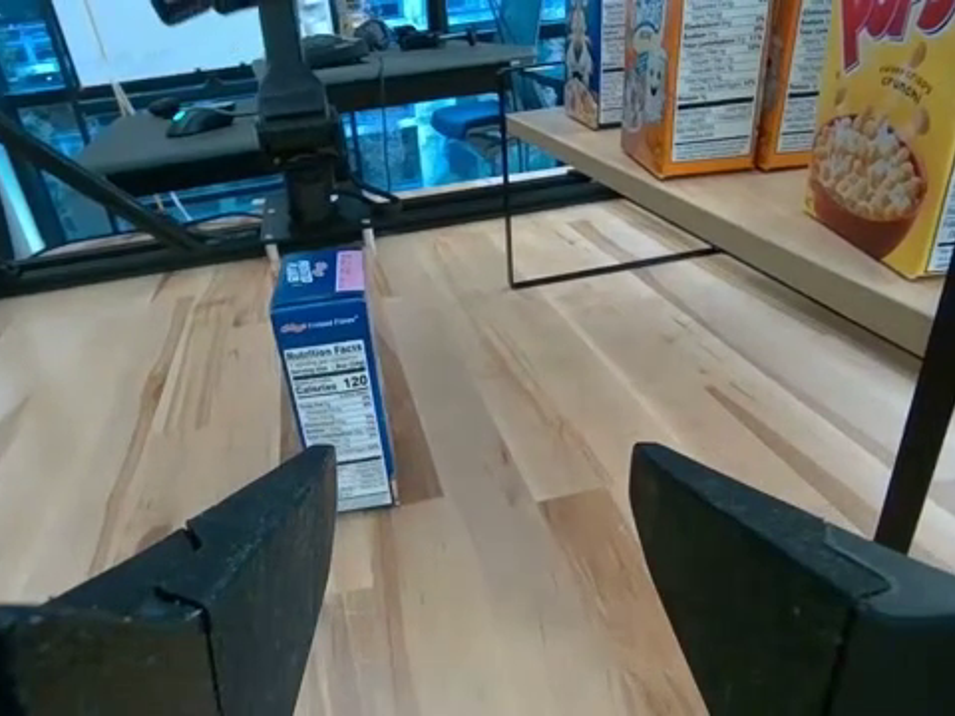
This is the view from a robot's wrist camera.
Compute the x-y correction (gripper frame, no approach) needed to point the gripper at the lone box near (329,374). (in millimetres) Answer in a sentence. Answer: Go 58 mm to the left and 56 mm down.
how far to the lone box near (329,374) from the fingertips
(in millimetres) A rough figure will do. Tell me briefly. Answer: Looks like 196 mm.
